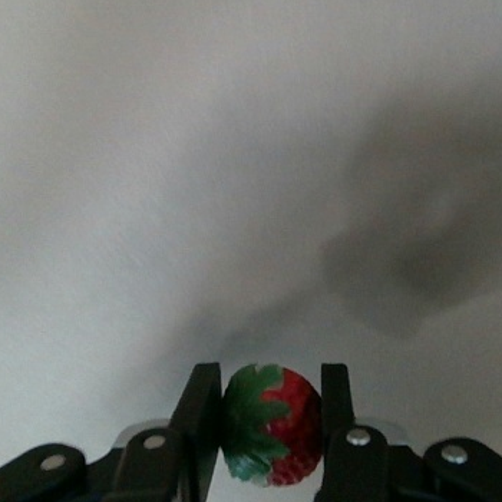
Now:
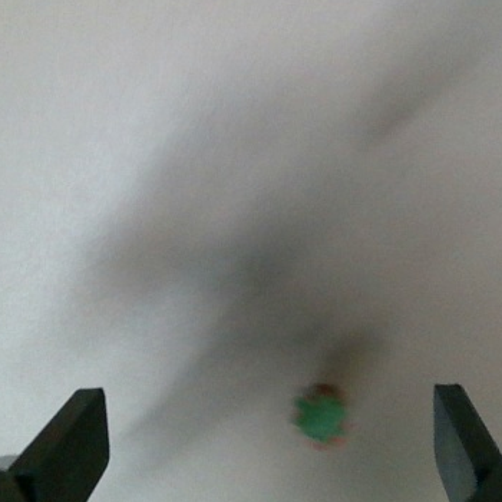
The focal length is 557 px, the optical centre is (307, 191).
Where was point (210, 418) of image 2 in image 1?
hidden
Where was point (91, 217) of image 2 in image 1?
[75, 134]
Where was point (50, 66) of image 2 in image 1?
out of view
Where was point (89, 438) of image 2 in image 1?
on the gripper
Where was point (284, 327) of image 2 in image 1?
[349, 305]
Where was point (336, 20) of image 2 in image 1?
out of view
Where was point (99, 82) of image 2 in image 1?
out of view
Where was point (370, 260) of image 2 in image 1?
[489, 194]
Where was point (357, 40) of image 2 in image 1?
out of view
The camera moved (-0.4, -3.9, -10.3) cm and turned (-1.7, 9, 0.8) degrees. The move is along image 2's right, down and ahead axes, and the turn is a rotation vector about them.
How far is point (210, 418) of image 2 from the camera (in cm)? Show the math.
Match in image 1: hidden, so can't triangulate
Depth ≈ 33.7 cm
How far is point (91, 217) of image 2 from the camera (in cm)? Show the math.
Match in image 1: (75, 134)
Lens distortion: small
Without the rotation = (75, 134) rotated by (1.7, -9, -0.8) degrees = (-38, 116)
Parallax in x = -38 - 91 = -129 px
Pixels from centre = -38 - 307 = -345 px
Depth = (focal length × move right - pixels from centre × move ahead) / parallax = (557 × (-0.4) - (-345) × (-10.3)) / (-129) = (-222.8 - 3553.5) / (-129) = -3776.3 / (-129) = 29.3 cm
